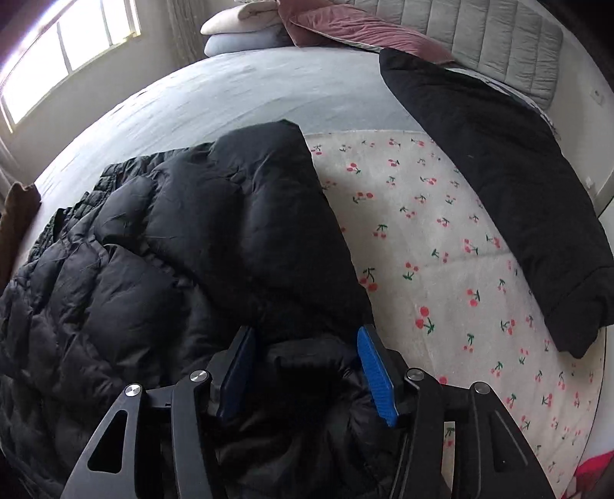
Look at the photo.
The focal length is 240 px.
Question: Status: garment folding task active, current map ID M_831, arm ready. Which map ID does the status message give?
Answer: The status message gives the map ID M_831.

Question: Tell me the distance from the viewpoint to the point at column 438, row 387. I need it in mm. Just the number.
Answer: 65

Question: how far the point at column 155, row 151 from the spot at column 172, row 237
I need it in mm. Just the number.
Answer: 264

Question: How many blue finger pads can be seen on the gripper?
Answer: There are two blue finger pads.

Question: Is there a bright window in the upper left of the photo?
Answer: Yes, there is a bright window in the upper left.

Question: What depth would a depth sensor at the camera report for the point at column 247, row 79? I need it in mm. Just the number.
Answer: 429

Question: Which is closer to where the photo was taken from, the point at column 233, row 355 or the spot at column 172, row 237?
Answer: point at column 233, row 355

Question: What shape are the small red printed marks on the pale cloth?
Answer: Small and round, like cherries

